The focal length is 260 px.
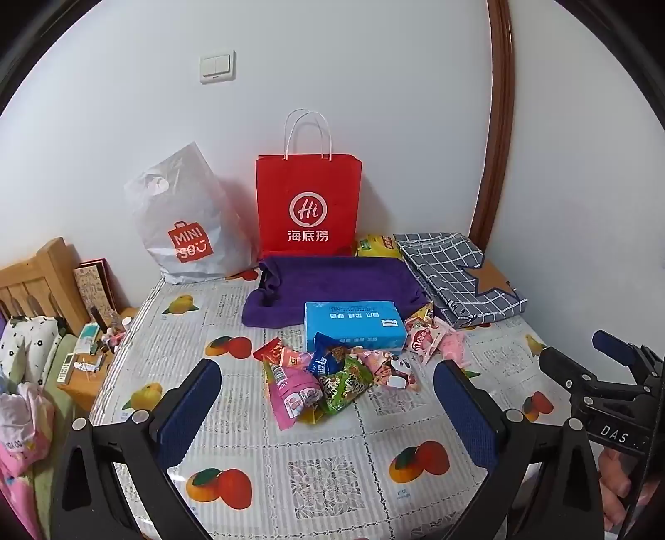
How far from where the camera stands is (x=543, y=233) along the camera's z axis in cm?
49.9

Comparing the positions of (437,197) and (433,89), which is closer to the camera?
(433,89)

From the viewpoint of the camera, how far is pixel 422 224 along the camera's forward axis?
74.0 centimetres

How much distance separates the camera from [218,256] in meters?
0.537

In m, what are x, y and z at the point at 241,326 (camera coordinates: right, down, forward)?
(-0.159, 0.070, 0.448)

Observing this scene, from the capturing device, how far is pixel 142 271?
0.665 meters

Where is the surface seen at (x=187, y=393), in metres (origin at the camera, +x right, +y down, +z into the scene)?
(-0.051, 0.038, 0.076)

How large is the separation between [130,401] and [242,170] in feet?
1.844

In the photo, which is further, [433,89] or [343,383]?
[433,89]

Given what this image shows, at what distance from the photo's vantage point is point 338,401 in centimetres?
30.5

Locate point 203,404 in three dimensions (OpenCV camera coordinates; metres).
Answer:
(-0.049, 0.046, 0.085)

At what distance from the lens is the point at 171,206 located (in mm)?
428

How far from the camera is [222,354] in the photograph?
387 millimetres

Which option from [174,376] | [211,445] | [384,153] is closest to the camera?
[211,445]

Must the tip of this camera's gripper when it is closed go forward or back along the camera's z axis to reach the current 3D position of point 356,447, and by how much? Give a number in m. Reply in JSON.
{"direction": "forward", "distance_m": 0.140}

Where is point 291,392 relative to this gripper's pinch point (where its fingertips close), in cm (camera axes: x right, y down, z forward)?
(-4.2, 8.3, 14.3)

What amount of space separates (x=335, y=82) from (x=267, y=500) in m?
0.790

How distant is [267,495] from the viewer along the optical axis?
211 mm

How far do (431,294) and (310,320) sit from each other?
0.293 meters

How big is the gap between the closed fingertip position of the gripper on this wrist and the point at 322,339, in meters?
0.224

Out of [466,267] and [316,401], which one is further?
[466,267]

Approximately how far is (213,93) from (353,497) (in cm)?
79.7

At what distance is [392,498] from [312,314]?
289mm

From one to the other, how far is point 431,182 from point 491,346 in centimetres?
49.1

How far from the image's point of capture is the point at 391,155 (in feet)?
1.989

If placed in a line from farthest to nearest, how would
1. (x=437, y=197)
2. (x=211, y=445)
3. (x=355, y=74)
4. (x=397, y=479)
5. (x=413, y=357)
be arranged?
(x=437, y=197), (x=355, y=74), (x=413, y=357), (x=211, y=445), (x=397, y=479)

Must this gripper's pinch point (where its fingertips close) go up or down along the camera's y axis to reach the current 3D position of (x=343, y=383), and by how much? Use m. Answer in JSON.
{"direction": "down", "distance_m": 0.085}
